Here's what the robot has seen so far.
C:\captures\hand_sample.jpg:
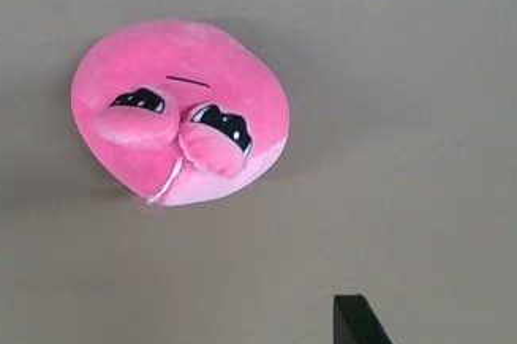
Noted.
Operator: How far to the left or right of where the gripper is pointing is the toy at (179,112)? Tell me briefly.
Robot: About 0.2 cm right.
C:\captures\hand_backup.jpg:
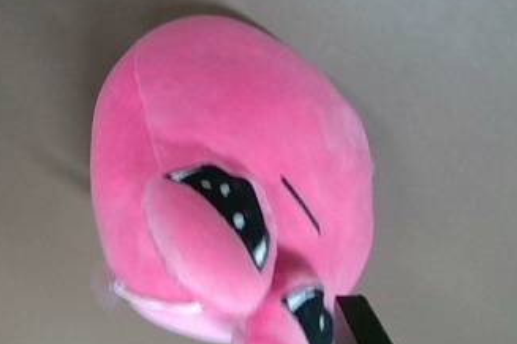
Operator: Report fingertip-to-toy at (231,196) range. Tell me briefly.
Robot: Around 8.9 cm to the toy at (231,196).
